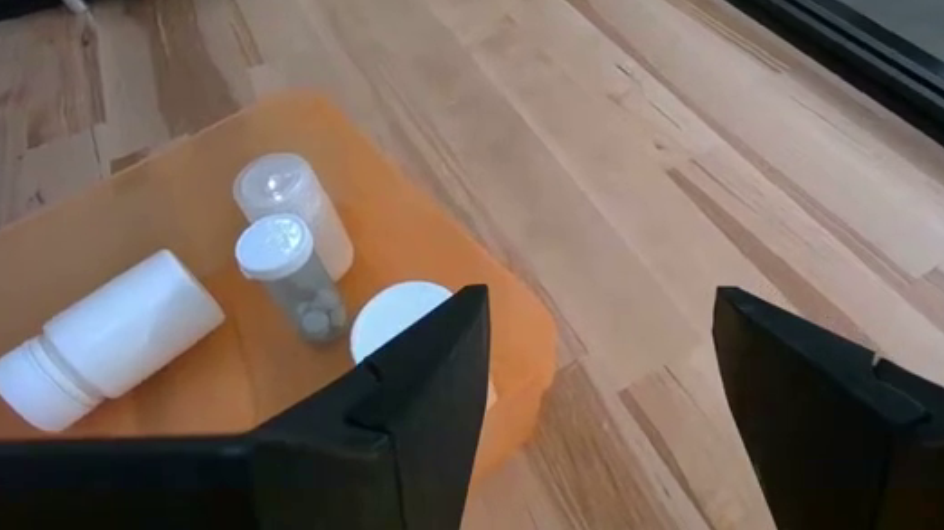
Q1. Grasp planning: width of the white cap at (277, 243)? (in mm) Roughly is fine.
A1. 26 mm

Q2. The white cap at (277, 243) — depth? (in mm) Roughly is fine.
A2. 217 mm

